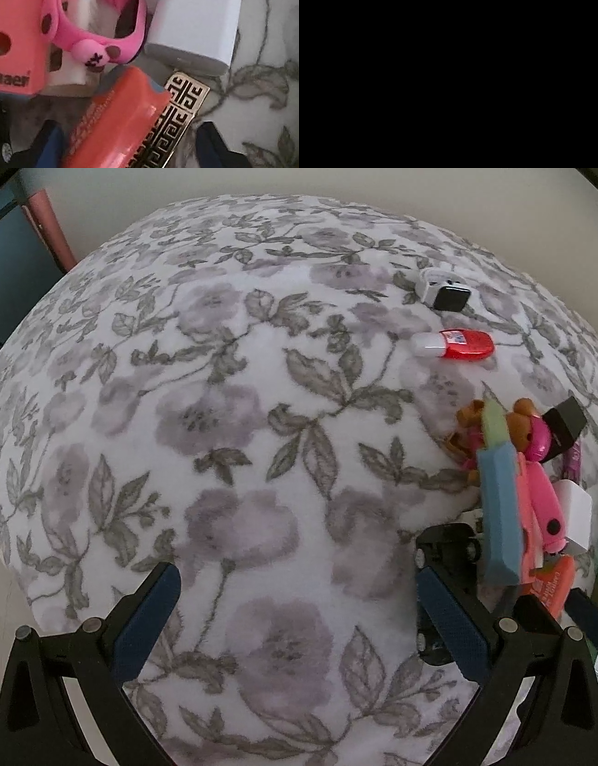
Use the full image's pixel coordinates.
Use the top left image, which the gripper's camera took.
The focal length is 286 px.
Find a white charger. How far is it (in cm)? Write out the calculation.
Pixel: (195, 25)
Endpoints: (154, 12), (236, 36)
Size in the image = √((236 − 154)² + (36 − 12)²) = 85 px
Physical size ≈ 4.1 cm
Depth = focal length × physical size ÷ size in the image = 286 × 4.1 ÷ 85 = 13.8 cm
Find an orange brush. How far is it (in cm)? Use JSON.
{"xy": [117, 136], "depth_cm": 10.7}
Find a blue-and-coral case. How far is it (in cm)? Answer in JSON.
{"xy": [5, 39], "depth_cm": 11.6}
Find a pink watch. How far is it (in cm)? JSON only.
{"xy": [93, 16], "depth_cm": 14.0}
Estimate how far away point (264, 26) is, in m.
0.153
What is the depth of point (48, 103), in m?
0.152
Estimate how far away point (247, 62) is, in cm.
14.7
